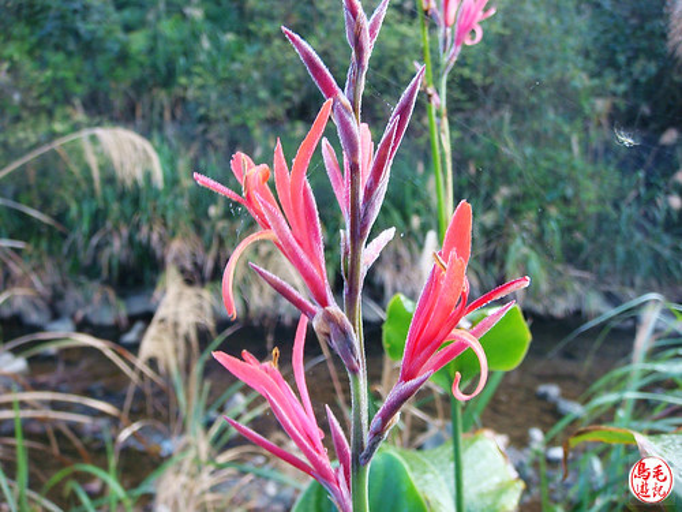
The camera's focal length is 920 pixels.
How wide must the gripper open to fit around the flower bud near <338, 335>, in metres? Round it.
0.01 m.
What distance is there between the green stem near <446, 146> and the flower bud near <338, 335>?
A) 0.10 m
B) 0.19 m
B)
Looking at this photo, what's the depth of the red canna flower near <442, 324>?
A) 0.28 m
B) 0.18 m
A)
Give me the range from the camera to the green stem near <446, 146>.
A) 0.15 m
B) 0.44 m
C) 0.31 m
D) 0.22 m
B)
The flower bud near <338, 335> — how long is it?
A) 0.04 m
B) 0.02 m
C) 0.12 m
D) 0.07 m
B)
